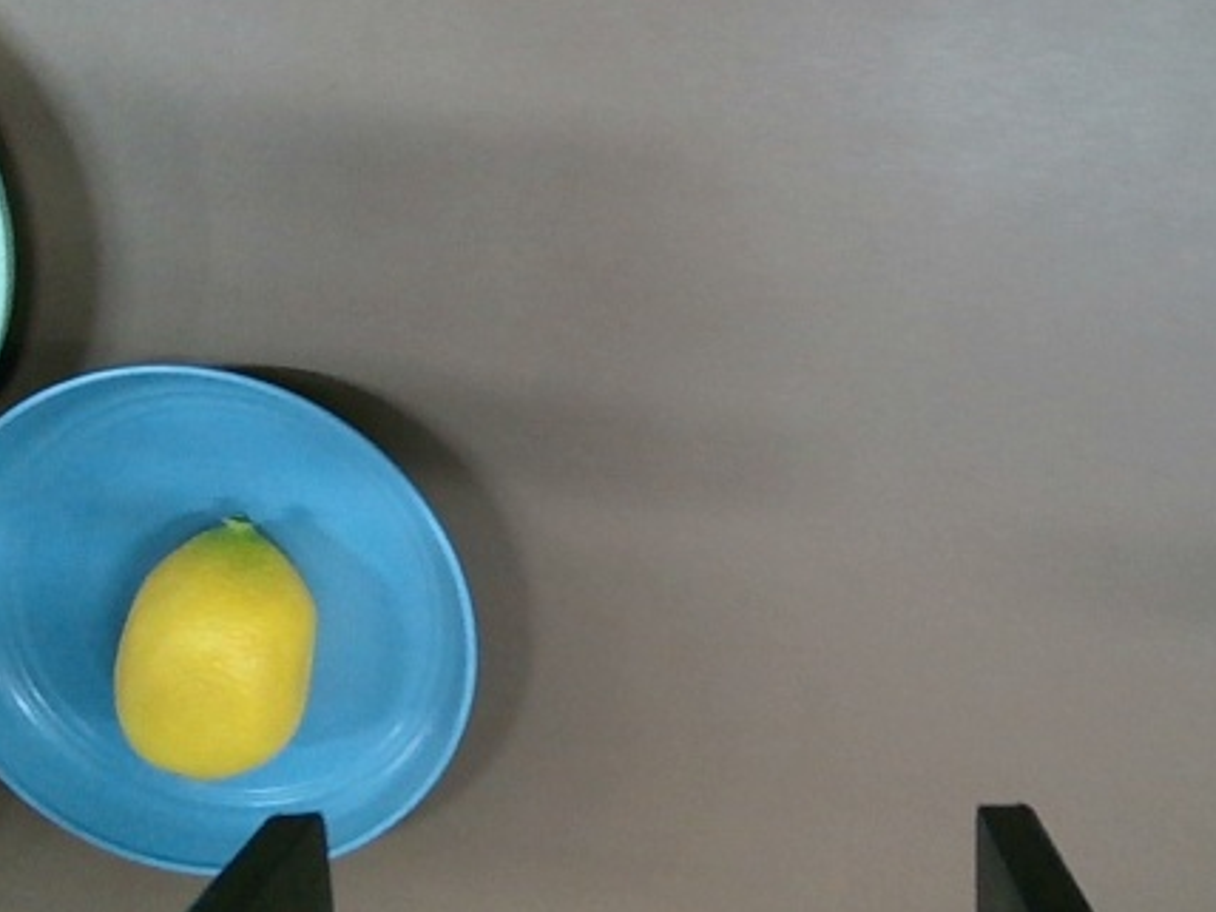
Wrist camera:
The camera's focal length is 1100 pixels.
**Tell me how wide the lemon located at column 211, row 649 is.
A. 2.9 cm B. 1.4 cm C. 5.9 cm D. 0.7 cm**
C.

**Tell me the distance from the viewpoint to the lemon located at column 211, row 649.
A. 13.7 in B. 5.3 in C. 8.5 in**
A.

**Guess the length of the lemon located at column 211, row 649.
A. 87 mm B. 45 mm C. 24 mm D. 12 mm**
A.

